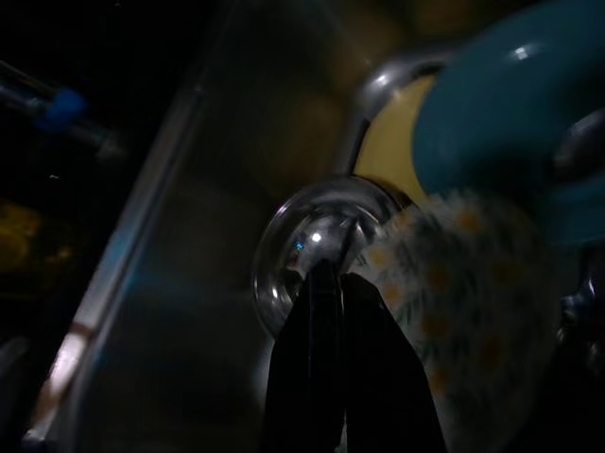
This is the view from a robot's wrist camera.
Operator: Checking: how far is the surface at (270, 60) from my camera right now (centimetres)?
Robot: 40.6 cm
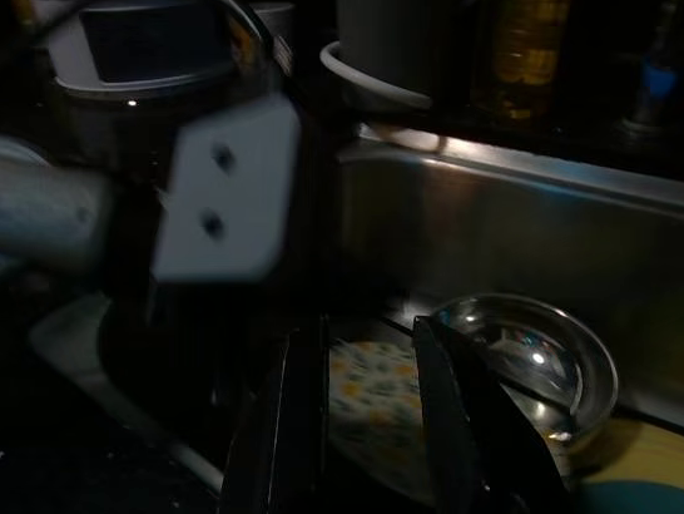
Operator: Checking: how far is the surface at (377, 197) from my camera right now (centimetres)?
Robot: 51.9 cm
